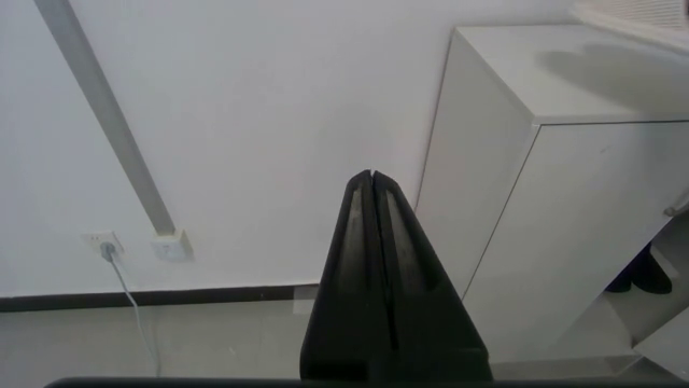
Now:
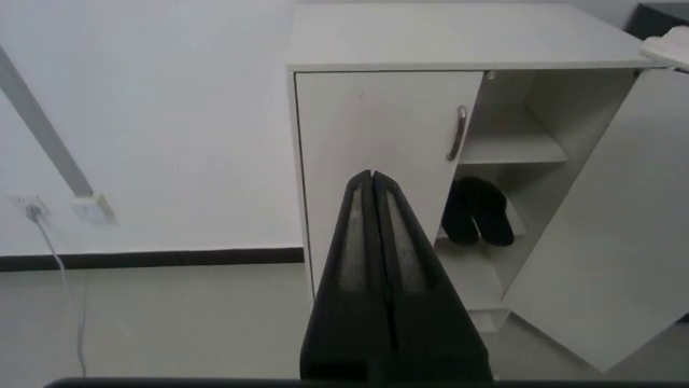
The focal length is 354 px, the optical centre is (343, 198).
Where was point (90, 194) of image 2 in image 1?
[173, 232]
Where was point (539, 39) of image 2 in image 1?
out of view
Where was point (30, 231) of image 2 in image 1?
[103, 268]
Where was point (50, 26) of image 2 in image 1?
[163, 55]
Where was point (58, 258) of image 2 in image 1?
[130, 295]
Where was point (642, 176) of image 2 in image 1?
out of view
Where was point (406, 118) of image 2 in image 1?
[644, 172]
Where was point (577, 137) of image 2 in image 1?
out of view
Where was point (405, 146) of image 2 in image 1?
[624, 201]
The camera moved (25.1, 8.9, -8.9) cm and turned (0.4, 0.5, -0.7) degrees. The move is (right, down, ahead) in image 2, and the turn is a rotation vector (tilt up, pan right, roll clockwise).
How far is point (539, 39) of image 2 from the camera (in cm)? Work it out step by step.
In image 1: out of view, so can't triangulate
Depth ≈ 50.0 cm
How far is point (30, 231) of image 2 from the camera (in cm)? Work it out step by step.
In image 1: (103, 268)
Lens distortion: small
Without the rotation = (103, 268) rotated by (-0.4, -0.5, 0.7) degrees = (97, 268)
Parallax in x = 97 - 30 = 67 px
Pixels from centre = 97 - 343 = -246 px
Depth = (focal length * move right - pixels from centre * move ahead) / parallax = (354 * 25.1 - (-246) * (-8.9)) / 67 = (8885.4 - 2189.4) / 67 = 6696 / 67 = 99.9 cm
